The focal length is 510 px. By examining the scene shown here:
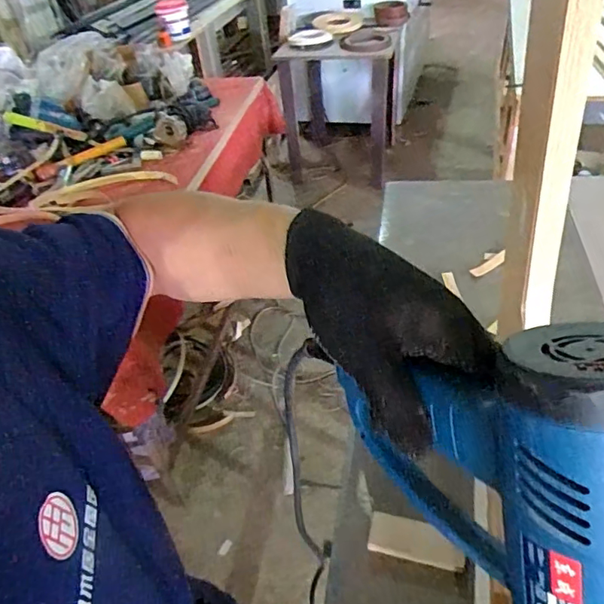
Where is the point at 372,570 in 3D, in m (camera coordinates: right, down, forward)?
(0.093, 0.356, 0.680)

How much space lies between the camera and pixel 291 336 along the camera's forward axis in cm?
210.1

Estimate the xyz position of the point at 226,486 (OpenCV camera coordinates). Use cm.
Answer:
(-24.2, 58.8, 163.8)

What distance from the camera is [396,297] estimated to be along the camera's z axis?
0.920ft

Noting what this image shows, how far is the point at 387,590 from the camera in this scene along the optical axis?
2.178 feet

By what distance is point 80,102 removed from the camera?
165.8 centimetres

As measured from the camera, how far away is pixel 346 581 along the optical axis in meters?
0.675

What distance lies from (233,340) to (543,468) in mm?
1875

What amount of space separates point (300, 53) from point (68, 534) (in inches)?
104.77

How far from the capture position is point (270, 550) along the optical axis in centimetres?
146.1

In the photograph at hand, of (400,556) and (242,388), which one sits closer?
(400,556)

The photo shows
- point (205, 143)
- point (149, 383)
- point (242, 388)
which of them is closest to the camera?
point (149, 383)

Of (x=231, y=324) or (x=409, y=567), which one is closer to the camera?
(x=409, y=567)

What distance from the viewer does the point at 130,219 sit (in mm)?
408

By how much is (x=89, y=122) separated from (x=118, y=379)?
0.986 m

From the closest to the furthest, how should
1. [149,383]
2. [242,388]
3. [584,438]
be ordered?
[584,438], [149,383], [242,388]

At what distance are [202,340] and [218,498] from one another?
612 mm

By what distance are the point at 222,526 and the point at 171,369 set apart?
2.050ft

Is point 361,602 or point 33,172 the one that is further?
point 33,172

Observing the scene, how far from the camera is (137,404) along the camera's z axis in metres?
1.144

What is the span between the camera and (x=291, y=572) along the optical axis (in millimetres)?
1410

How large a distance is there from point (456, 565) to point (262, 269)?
53.3 centimetres

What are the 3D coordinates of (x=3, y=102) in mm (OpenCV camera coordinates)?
(-992, -664, 1704)
